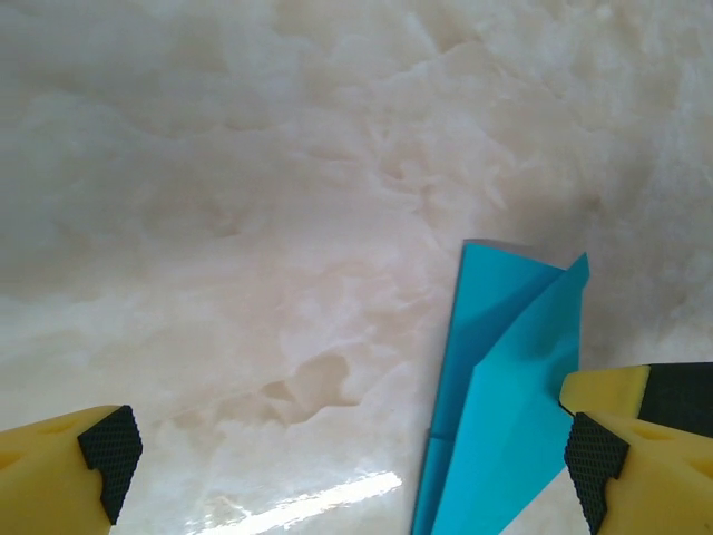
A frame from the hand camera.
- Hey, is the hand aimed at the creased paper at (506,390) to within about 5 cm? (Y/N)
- N
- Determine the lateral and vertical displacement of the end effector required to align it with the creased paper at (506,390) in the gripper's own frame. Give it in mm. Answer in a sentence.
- To center the creased paper at (506,390) on the tool axis, the gripper moves 79 mm right and 81 mm down.
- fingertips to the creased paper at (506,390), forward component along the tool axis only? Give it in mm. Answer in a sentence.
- The forward distance from the fingertips along the gripper's pointing direction to the creased paper at (506,390) is 106 mm.
